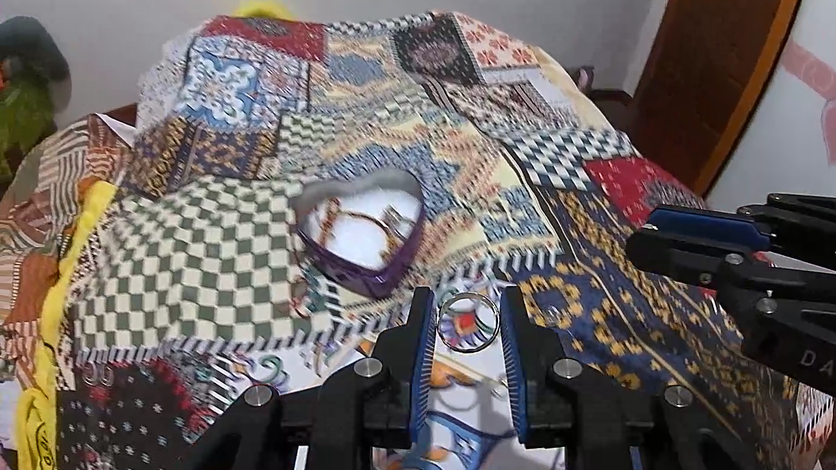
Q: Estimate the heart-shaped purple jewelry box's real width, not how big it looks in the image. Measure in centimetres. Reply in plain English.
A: 8.6cm or so.
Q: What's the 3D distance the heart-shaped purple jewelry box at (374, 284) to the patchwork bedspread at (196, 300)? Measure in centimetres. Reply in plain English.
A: Just about 13.7cm.
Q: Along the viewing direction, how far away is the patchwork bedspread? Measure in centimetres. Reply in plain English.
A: That's 20.1cm.
